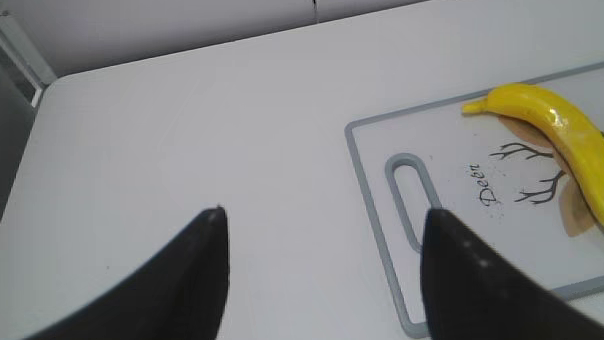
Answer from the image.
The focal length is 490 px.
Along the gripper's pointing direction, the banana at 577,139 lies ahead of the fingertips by three hundred thirteen millimetres.
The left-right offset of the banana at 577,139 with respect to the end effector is two hundred thirty-four millimetres to the right.
